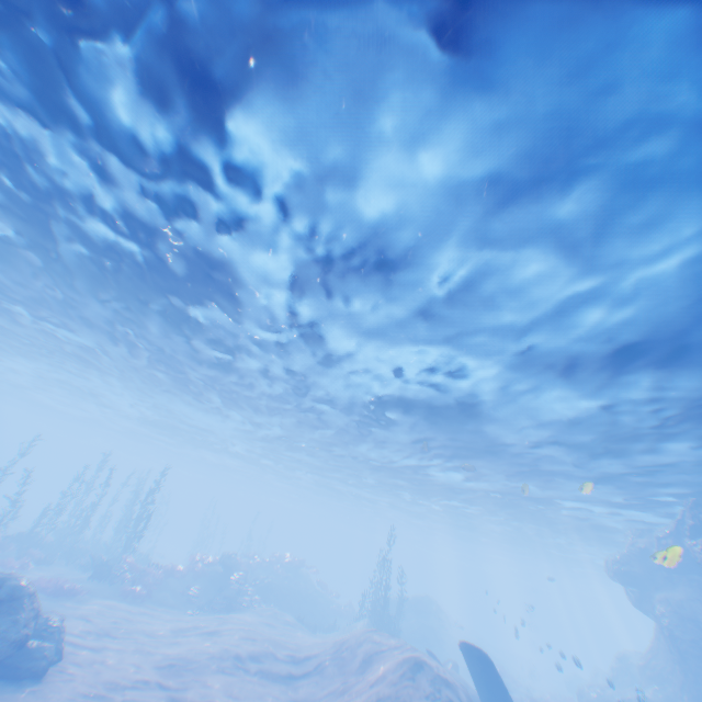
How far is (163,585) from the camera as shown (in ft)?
79.8

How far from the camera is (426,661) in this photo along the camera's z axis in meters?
12.3

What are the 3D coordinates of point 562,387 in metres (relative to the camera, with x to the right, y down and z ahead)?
(7.68, 1.34, 12.77)

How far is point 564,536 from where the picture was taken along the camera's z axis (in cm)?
3362

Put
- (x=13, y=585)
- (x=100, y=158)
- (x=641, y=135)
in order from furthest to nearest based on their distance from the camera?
(x=13, y=585)
(x=100, y=158)
(x=641, y=135)

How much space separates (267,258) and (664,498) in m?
23.9

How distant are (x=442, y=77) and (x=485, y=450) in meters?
18.4

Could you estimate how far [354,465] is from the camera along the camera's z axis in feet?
103

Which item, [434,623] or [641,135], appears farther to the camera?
[434,623]

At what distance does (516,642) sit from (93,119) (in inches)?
4314

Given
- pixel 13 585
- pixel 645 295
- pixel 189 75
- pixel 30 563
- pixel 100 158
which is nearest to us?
pixel 189 75

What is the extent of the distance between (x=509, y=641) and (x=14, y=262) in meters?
104

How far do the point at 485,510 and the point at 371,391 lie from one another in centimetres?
2347

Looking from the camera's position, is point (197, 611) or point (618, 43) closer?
point (618, 43)

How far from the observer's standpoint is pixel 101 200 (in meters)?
10.8

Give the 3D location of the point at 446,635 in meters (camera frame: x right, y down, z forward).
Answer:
(9.06, 26.86, 33.12)

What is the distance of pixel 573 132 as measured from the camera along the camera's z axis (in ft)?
20.1

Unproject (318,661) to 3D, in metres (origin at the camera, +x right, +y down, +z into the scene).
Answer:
(-1.43, 13.76, 15.53)

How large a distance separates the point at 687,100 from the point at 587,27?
1981mm

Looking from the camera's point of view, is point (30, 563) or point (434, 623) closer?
point (30, 563)

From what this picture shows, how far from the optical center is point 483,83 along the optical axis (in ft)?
19.3

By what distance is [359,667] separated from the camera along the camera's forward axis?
46.7ft

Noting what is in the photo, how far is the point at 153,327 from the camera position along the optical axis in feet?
58.1
